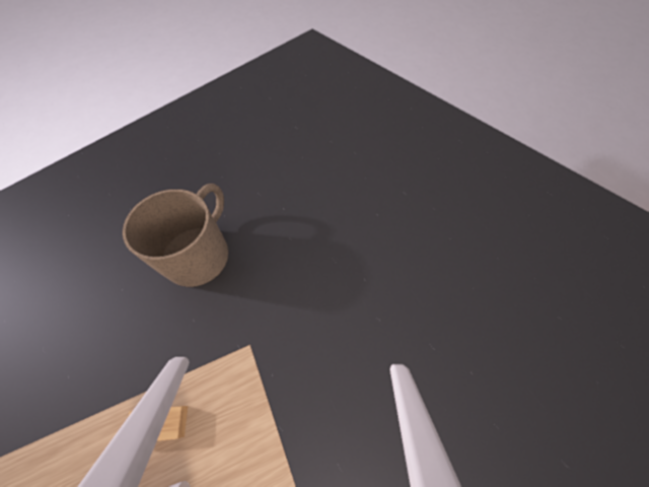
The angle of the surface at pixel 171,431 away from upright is 90 degrees.
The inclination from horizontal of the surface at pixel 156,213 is 89 degrees.
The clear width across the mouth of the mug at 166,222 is 8.7cm.
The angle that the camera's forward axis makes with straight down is 28 degrees.
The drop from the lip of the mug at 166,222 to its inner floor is 8.2cm.
